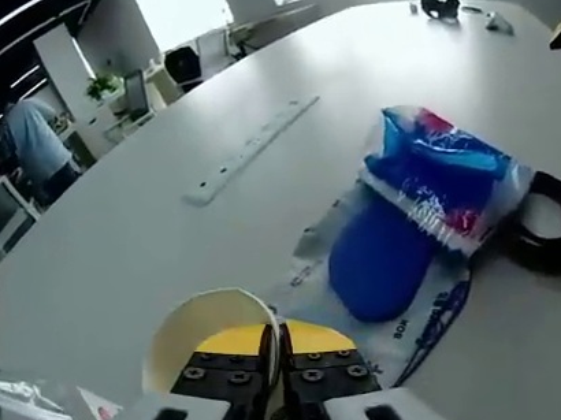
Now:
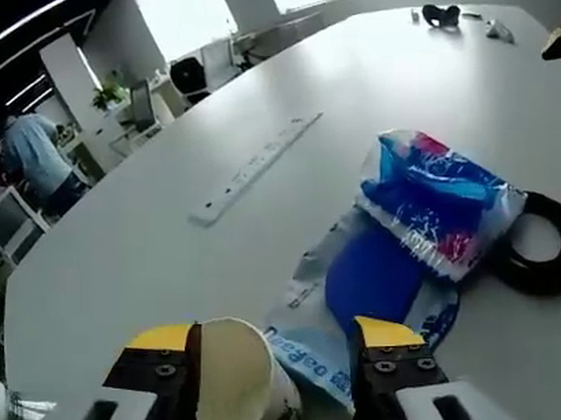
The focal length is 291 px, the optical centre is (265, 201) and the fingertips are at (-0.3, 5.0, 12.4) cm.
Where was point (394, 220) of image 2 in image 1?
[400, 195]
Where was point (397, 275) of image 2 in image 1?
[405, 251]
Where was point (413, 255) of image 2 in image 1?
[421, 229]
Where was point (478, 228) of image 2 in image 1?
[488, 202]
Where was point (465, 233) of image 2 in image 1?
[474, 208]
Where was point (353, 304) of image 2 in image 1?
[358, 282]
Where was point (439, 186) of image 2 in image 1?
[447, 158]
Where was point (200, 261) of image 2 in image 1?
[195, 241]
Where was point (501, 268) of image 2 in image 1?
[511, 247]
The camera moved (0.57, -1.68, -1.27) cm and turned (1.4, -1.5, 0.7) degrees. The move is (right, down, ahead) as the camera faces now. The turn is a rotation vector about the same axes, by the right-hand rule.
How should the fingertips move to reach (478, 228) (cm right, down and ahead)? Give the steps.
In image 1: (488, 202)
Lens distortion: too large to triangulate
Estimated depth ≈ 15.6 cm
Right of the camera ≈ 14.3 cm
Down from the camera ≈ 1.8 cm
From the fingertips = (right, down, depth) - fingertips = (14.3, 1.8, 15.6) - (-0.3, 5.0, 12.4) = (14.6, -3.2, 3.2) cm
Would closing now pinch that exact spot? no
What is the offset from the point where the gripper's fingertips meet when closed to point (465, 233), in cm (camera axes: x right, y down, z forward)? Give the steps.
In image 1: (474, 208)
Lens distortion: too large to triangulate
Estimated depth ≈ 16.9 cm
Right of the camera ≈ 14.2 cm
Down from the camera ≈ 2.3 cm
From the fingertips = (right, down, depth) - fingertips = (14.2, 2.3, 16.9) - (-0.3, 5.0, 12.4) = (14.5, -2.7, 4.5) cm
Would closing now pinch that exact spot? no
